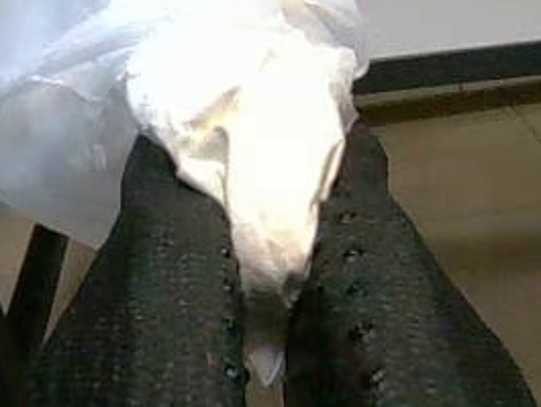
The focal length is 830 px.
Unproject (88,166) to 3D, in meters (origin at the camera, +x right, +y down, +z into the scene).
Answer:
(-0.022, -0.005, 0.099)

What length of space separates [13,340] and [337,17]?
0.49m

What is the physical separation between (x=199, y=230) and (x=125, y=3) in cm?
4.5

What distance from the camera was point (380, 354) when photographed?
64 millimetres

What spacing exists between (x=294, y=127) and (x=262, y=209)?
0.01m

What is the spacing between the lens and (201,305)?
0.06m

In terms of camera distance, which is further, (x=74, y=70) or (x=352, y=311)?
(x=74, y=70)

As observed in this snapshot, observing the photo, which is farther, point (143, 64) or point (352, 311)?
point (143, 64)

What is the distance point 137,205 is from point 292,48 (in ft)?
0.09

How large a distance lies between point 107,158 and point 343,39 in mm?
35

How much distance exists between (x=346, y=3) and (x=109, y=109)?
0.114ft

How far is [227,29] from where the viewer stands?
0.303ft

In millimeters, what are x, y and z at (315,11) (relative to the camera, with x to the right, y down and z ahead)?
(6, -24, 102)

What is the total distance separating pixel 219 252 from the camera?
6.8 centimetres

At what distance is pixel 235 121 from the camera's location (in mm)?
81

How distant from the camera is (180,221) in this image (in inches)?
2.79

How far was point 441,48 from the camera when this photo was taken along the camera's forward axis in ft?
1.16

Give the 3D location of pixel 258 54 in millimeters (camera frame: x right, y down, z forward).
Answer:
(-1, -16, 88)

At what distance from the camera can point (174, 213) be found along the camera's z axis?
0.07 m

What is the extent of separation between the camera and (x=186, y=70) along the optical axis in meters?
0.09
